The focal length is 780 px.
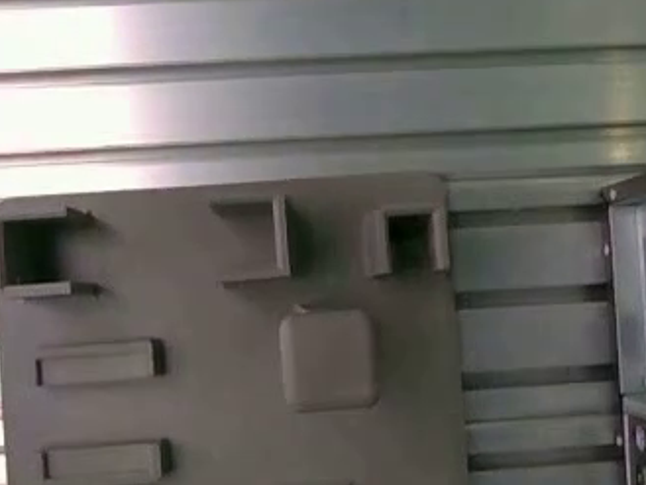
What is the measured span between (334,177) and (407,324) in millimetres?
78

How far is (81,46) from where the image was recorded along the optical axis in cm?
37.9

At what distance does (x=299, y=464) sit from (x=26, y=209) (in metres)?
0.169

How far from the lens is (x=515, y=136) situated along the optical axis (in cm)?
38.7

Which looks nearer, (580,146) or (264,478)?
(264,478)

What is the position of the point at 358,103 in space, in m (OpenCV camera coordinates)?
(0.017, -0.068, 0.383)

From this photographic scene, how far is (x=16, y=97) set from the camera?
0.376 m

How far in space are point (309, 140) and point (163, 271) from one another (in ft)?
0.310

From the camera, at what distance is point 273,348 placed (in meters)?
0.367

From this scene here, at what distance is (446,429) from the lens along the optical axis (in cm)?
37.0

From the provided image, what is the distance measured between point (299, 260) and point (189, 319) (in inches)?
2.32

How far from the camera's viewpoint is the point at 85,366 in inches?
13.93

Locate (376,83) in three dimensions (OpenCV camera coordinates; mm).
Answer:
(26, -78, 384)

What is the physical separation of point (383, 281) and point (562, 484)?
133 millimetres

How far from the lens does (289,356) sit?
0.755 feet

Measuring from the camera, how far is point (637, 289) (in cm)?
37.2

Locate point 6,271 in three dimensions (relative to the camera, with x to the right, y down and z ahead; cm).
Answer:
(-13.6, 1.3, 33.1)

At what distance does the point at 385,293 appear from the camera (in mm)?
372

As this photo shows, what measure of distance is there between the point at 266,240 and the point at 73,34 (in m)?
0.138

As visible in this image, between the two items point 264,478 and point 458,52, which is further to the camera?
point 458,52
